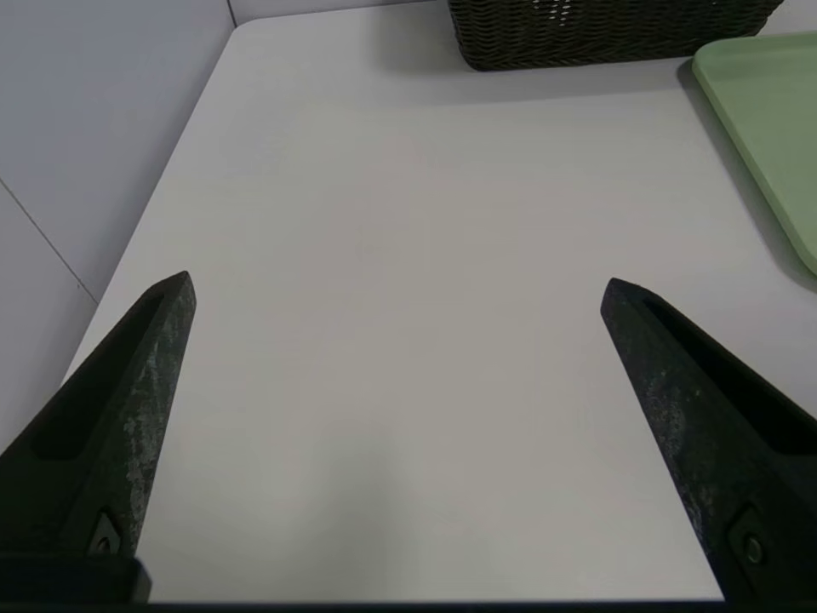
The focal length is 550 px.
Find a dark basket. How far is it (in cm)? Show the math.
Location: (601, 35)
Endpoints: (455, 35), (747, 35)
Span in the image = 747 - 455 = 292 px
Real span ≈ 23.0 cm
Depth = focal length × real span / span in the image = 550 × 23.0 / 292 = 43.3 cm
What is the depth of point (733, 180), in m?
0.351
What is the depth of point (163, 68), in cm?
47.6
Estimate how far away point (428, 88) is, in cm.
46.9
